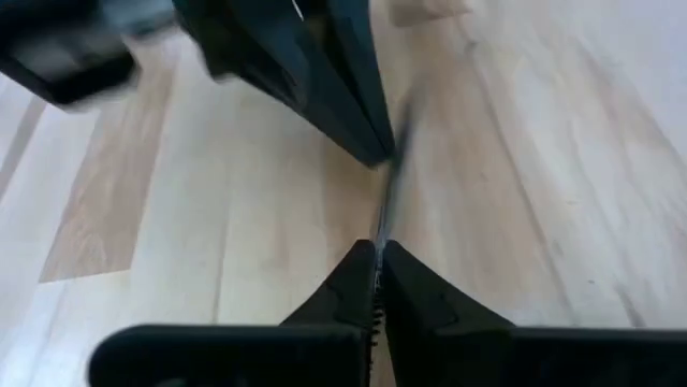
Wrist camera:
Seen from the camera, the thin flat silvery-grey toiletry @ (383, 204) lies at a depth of 0.140 m.
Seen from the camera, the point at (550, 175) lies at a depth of 0.131 m.
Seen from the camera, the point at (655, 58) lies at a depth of 0.146 m.
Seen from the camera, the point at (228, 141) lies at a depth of 0.173 m.
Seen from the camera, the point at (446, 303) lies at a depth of 0.066 m.
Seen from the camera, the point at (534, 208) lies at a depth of 0.127 m.
